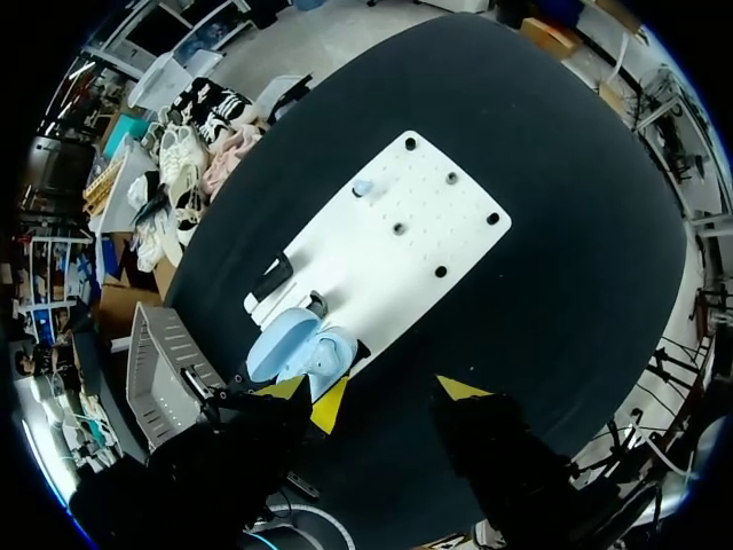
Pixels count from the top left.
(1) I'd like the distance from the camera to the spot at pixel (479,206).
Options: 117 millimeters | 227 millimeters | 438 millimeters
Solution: 227 millimeters
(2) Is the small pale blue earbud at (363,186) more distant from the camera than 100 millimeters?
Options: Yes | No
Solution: Yes
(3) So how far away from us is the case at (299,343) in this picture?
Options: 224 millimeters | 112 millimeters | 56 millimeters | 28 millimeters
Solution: 112 millimeters
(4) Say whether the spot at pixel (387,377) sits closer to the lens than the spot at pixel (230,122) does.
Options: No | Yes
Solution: Yes
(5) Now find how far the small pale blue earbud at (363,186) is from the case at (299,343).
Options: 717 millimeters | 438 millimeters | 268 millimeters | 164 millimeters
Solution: 164 millimeters
